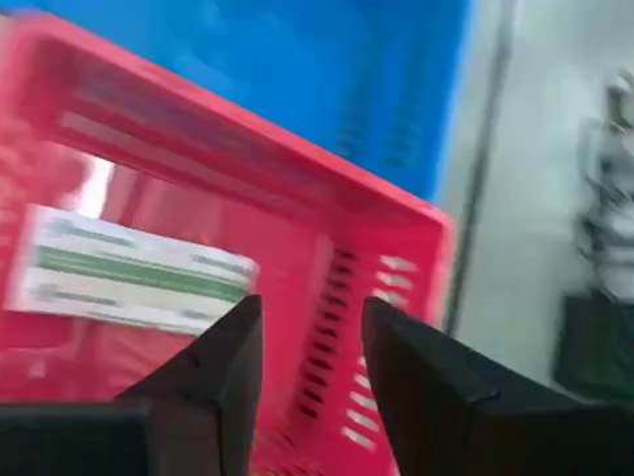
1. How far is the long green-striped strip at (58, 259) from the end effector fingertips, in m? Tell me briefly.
Straight-line range from the fingertips to the long green-striped strip at (58, 259): 0.085 metres.
